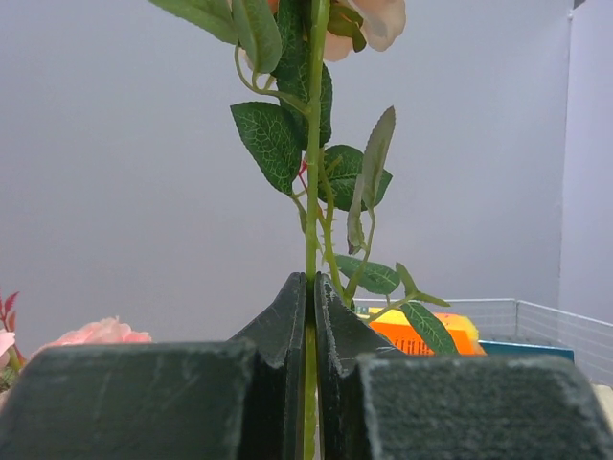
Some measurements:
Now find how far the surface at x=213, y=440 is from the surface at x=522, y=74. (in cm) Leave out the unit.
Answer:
66.7
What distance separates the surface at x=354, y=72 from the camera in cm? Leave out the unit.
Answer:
52.4
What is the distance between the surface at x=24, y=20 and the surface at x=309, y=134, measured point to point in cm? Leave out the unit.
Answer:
53.5
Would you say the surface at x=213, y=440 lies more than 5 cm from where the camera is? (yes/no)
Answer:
No
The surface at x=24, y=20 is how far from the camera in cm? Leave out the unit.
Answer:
46.2
